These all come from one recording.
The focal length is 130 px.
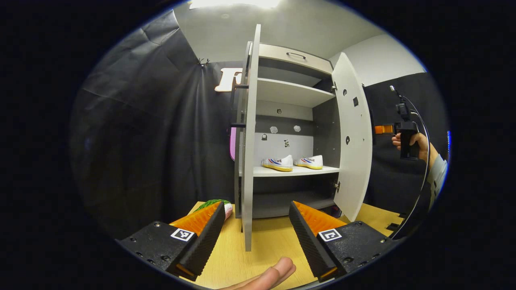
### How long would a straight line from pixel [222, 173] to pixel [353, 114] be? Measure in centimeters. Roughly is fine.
92

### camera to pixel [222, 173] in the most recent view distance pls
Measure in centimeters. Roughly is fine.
91

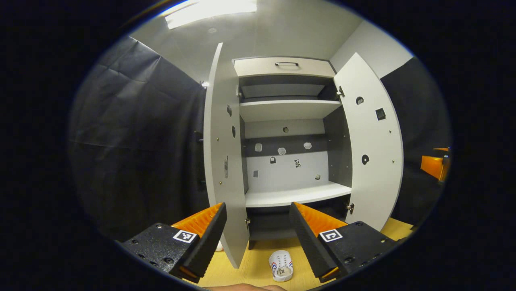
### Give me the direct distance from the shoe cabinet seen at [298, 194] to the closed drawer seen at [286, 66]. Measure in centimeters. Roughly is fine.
65

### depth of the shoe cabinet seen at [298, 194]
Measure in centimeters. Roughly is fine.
51

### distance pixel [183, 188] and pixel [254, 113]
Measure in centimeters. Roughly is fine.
68

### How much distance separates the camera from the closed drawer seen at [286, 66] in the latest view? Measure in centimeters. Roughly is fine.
46

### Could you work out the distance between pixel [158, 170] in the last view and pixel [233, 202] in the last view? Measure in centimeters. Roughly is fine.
51

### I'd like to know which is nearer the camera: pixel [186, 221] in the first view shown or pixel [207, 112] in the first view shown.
pixel [186, 221] in the first view shown

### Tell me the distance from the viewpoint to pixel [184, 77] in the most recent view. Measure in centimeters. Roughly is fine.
72

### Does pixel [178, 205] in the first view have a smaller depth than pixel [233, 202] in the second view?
No.

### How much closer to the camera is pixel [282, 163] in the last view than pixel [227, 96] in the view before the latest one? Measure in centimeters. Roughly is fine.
22

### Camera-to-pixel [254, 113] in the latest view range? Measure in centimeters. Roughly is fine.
59

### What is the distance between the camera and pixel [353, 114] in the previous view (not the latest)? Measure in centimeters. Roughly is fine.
44

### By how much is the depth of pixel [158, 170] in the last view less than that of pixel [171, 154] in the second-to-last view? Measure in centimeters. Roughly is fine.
15

